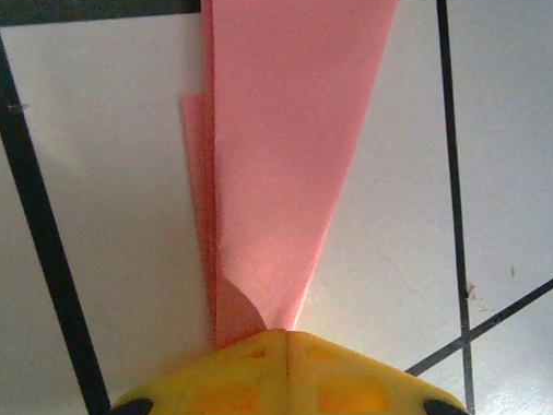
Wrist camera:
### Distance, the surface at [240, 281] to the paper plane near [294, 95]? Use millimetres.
Approximately 40 mm.

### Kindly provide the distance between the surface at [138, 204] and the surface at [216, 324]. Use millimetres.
29 mm

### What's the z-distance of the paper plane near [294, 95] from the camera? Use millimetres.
I'd say 89 mm.

